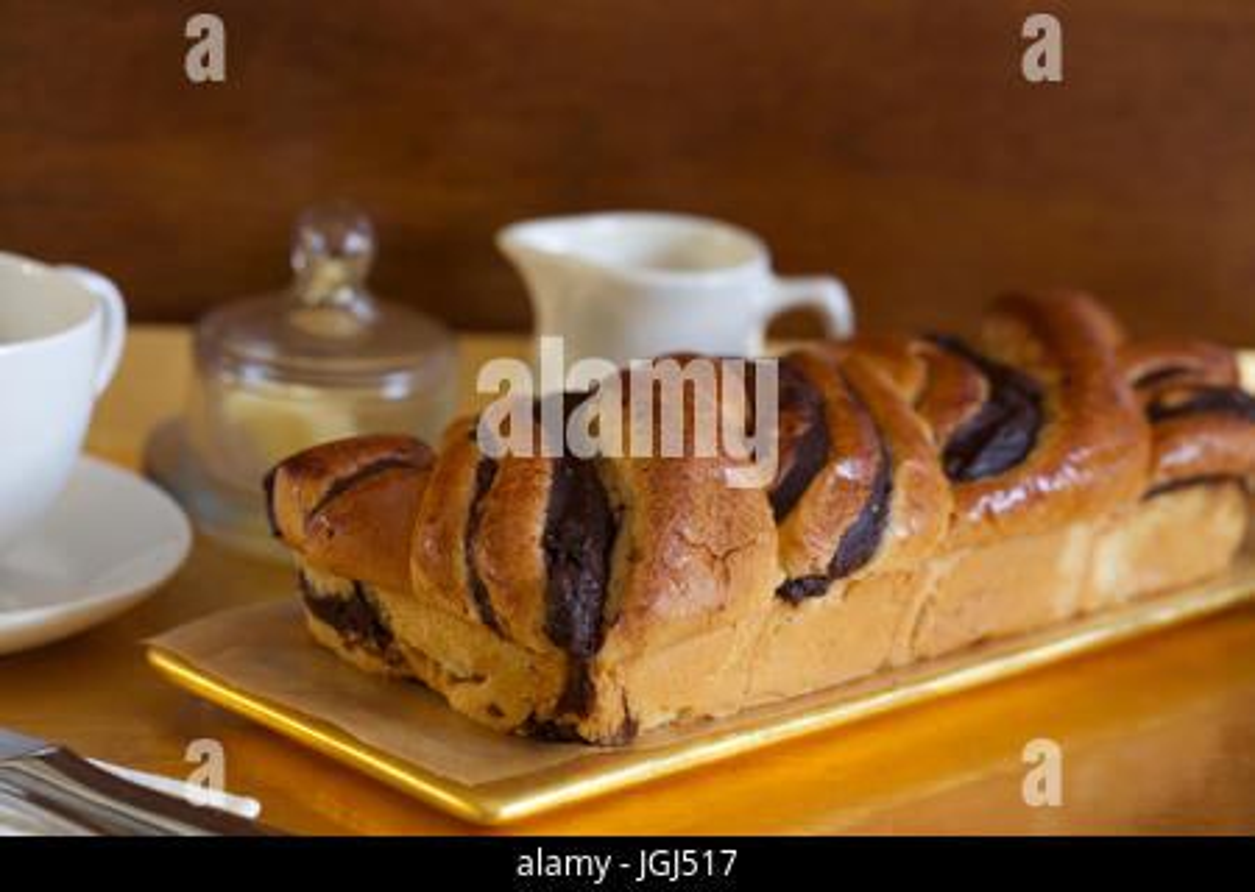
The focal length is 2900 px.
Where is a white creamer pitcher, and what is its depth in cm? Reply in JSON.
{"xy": [659, 285], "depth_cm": 94.2}
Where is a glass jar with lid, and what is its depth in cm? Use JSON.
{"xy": [299, 377], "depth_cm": 90.1}
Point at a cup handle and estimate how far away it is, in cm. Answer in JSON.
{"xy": [110, 321], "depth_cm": 84.0}
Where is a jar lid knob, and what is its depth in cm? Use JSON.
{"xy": [333, 255], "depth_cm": 92.3}
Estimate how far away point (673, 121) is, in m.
1.06
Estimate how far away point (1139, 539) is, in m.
0.86
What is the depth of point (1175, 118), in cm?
108.0
